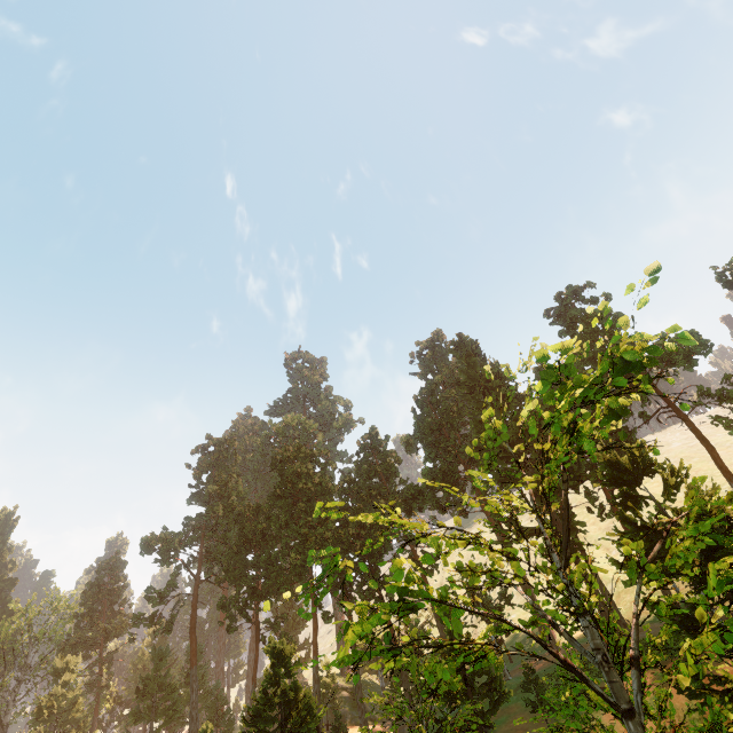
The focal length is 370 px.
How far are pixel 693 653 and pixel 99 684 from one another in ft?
216

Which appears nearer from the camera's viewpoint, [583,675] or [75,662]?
[583,675]

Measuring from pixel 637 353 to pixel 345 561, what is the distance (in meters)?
7.34

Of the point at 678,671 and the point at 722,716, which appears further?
the point at 678,671

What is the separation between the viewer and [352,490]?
47.3 meters

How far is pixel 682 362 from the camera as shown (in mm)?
28641

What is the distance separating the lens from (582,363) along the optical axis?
3594cm

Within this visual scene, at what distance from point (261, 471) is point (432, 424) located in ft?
128

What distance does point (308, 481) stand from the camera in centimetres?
4391

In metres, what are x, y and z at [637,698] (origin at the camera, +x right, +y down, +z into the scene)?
(5.78, 7.08, 7.82)

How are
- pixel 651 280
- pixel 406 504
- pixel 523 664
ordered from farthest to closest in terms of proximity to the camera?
pixel 406 504, pixel 523 664, pixel 651 280

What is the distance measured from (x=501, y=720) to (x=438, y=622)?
12.2 metres

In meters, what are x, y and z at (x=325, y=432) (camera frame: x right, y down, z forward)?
(-8.04, 13.02, 72.44)

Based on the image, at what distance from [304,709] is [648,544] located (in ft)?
59.9

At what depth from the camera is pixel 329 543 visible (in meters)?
37.8

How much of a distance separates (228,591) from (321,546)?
1765 inches

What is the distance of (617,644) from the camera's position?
8.75 meters

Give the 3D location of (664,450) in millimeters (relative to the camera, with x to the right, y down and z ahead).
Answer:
(59834, 16882, 73500)

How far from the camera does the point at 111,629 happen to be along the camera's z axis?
46719mm

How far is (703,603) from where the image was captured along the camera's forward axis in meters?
9.30

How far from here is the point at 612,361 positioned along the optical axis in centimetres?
704

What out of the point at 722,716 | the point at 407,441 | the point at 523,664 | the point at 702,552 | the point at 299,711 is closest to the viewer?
the point at 722,716

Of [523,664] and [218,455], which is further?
[218,455]
